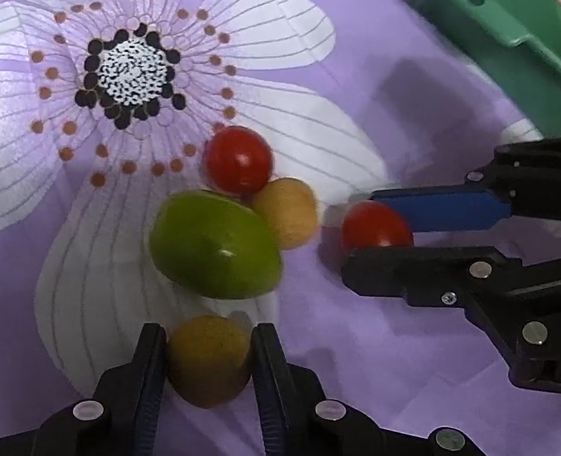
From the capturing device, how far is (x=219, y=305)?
0.437 ft

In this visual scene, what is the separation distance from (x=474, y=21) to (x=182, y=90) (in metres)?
0.173

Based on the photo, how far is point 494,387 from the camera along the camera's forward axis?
144 millimetres

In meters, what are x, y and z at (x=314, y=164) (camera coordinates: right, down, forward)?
(0.016, -0.028, 0.178)

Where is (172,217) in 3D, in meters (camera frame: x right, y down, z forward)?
(-0.033, -0.003, 0.119)

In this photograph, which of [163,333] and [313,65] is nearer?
[163,333]

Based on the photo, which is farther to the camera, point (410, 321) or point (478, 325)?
point (410, 321)

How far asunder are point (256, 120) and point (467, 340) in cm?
13.3

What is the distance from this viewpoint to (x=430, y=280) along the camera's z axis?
0.381 ft

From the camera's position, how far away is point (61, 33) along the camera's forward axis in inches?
5.48

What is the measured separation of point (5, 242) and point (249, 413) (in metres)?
0.096

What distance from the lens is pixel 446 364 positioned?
146 millimetres

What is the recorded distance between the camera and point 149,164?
0.149m

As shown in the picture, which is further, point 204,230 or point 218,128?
point 218,128

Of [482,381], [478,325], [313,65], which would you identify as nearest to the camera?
[478,325]

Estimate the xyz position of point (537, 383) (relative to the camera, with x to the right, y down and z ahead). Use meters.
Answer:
(0.064, 0.036, 0.078)

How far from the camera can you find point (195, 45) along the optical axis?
0.171m

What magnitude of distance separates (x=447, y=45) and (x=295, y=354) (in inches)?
7.93

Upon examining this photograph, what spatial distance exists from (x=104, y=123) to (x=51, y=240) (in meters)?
0.053

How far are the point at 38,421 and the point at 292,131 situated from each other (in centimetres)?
15.3

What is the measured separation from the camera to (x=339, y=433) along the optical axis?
0.234ft

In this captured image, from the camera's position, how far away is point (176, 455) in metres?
0.103

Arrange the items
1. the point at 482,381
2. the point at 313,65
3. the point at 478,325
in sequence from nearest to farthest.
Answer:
1. the point at 478,325
2. the point at 482,381
3. the point at 313,65
